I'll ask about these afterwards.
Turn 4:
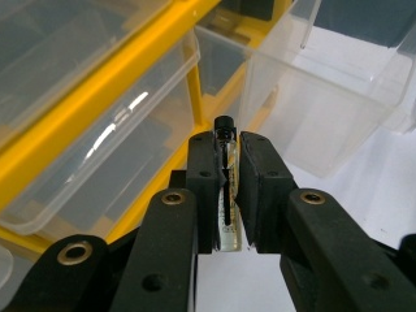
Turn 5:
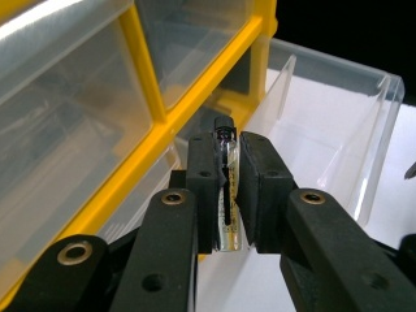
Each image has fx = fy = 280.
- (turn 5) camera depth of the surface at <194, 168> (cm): 8.4
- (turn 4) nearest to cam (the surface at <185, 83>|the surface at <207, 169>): surface at <207, 169>
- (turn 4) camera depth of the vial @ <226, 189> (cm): 9.0
